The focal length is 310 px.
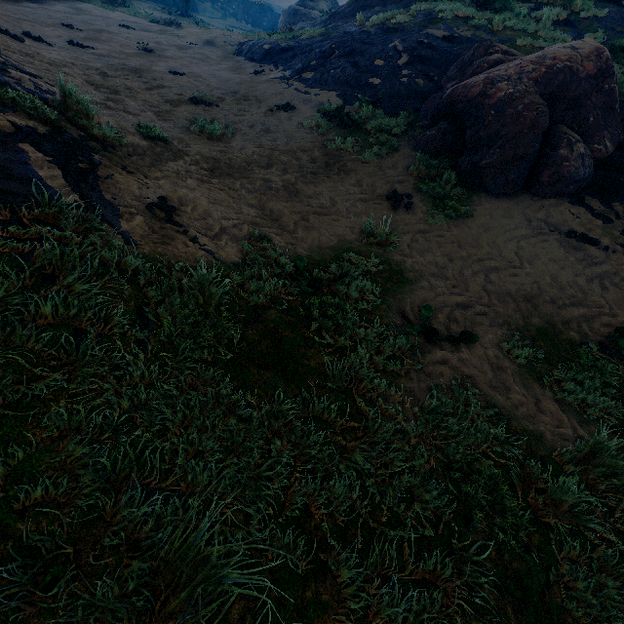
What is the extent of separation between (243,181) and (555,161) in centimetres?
645

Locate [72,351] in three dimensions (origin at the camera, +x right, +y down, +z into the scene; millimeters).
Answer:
(-1295, 214, 1688)

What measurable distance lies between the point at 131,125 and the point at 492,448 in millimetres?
7496

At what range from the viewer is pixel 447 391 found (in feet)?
10.2

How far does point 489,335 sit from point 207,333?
3502mm

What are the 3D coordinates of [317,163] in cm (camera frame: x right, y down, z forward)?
(13, -353, 740)

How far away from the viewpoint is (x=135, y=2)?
29.8 m

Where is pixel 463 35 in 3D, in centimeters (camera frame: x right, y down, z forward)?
(533, -972, 1098)

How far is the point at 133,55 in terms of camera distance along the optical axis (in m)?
11.7

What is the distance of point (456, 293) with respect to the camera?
4.64m

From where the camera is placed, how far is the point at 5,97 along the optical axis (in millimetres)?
3385

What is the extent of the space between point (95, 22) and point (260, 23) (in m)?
42.7

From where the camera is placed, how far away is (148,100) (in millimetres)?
7941

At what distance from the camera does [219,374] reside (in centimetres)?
207

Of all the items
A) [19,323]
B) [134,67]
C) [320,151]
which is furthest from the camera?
[134,67]

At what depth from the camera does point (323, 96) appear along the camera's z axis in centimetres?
1083

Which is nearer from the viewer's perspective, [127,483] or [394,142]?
[127,483]

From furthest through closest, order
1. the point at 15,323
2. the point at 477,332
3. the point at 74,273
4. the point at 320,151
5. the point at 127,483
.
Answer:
the point at 320,151 → the point at 477,332 → the point at 74,273 → the point at 15,323 → the point at 127,483

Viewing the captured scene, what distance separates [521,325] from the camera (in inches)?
171

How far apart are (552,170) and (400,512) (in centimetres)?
770

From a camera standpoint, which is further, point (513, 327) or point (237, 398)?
point (513, 327)

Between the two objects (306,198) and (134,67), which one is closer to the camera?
(306,198)

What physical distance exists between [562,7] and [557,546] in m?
18.0
